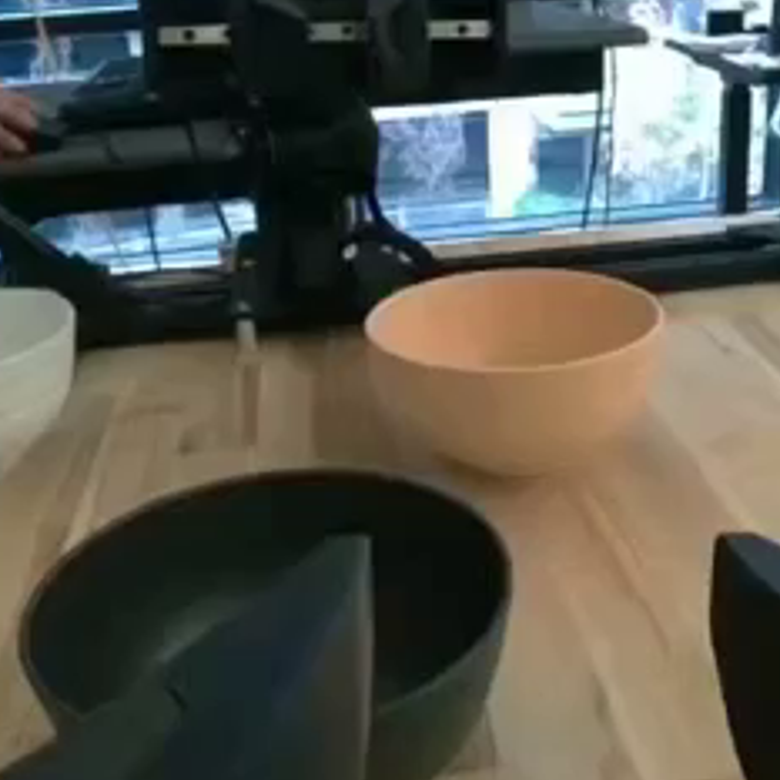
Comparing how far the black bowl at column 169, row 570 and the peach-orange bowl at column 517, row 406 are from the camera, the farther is the peach-orange bowl.
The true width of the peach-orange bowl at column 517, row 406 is 13.5 centimeters.
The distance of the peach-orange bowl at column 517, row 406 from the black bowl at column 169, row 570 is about 18.0 centimeters.
